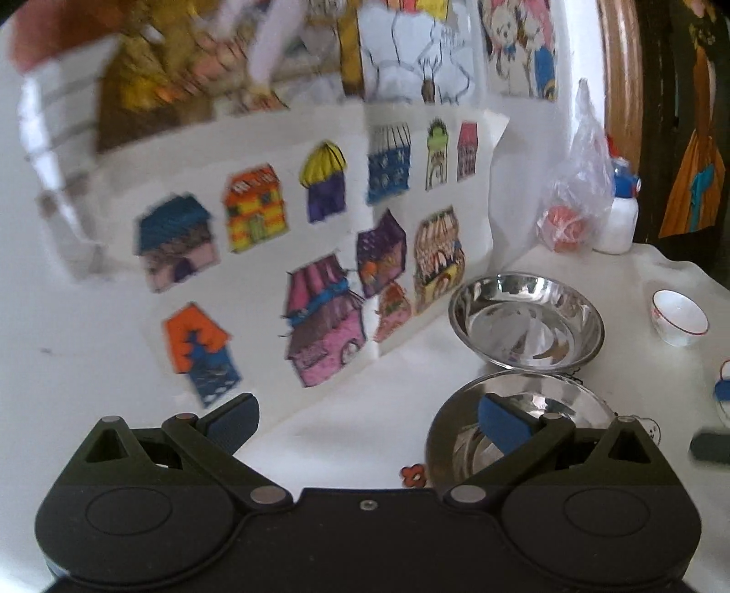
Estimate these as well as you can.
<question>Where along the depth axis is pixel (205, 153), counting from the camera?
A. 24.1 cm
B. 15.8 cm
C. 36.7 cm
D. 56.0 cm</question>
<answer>B</answer>
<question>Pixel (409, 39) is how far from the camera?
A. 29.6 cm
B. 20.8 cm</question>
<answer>B</answer>
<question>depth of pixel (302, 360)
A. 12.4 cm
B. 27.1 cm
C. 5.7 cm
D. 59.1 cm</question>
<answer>B</answer>
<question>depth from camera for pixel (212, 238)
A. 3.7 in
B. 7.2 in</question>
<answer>B</answer>
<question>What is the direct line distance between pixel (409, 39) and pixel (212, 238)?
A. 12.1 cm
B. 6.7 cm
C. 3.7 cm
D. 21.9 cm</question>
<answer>D</answer>
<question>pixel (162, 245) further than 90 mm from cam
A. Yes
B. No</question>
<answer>A</answer>
